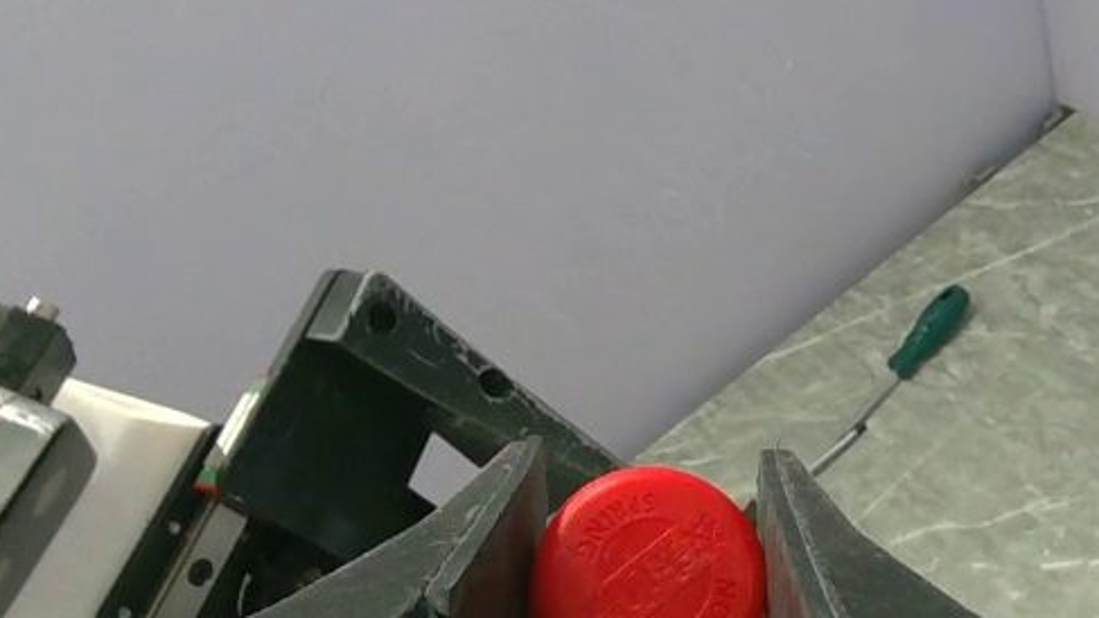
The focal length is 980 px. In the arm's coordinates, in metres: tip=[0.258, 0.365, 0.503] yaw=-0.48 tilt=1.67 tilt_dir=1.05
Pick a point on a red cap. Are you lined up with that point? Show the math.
Red cap: pixel (648, 567)
Going straight down, the gripper lands: below the image
Gap right in the image ≈ 0.007 m
Gap up in the image ≈ -0.027 m, ignoring height (the point only appears above the landing spot because of the viewpoint)
Image right, in the arm's axes = (cos(yaw), sin(yaw)) = (cos(-0.48), sin(-0.48)) = (0.887, -0.462)
Image up, in the arm's axes = (-sin(yaw), cos(yaw)) = (0.462, 0.887)
Move = gap right · image right + gap up · image up = 0.007 · (0.887, -0.462) + (-0.027) · (0.462, 0.887) = (-0.006, -0.027) m
Target = tip + move = (0.258, 0.365) + (-0.006, -0.027) = (0.252, 0.338) m
Length of the move = √((-0.006)² + (-0.027)²) = 0.028 m
Lined up (within 0.02 m)? 0.028 ≥ 0.02, so no
